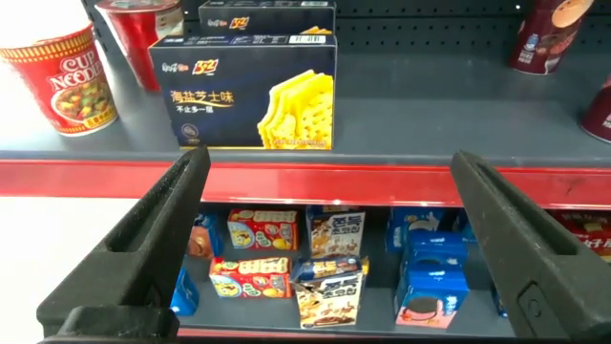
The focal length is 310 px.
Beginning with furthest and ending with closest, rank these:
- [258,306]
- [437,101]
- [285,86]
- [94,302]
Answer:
[258,306]
[437,101]
[285,86]
[94,302]

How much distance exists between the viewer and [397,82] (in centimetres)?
46.6

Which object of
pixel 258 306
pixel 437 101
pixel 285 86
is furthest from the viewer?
pixel 258 306

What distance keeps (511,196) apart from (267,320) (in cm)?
62.1

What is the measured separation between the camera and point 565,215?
60.7cm

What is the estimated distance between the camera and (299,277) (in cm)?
53.0

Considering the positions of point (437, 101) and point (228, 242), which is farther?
point (228, 242)

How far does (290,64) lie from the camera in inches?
11.33

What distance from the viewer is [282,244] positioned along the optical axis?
0.743 meters

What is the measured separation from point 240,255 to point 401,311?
0.383 metres

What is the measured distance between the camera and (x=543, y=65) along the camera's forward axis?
441mm

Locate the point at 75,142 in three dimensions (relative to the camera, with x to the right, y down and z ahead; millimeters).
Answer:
(-269, -41, 360)

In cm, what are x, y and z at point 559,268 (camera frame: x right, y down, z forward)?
(6.0, 2.1, 7.3)

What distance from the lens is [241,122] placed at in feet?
1.079

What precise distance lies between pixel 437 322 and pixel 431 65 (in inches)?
18.63

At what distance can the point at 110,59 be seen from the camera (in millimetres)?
541

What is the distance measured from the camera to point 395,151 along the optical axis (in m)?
0.333

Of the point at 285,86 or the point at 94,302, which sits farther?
the point at 285,86

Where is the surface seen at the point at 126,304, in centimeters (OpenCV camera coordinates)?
(-3.9, 2.7, 6.6)

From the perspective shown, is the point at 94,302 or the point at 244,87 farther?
the point at 244,87

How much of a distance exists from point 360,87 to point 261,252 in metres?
0.472

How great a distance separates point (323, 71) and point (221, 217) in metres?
0.573

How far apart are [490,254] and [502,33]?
58.8 cm
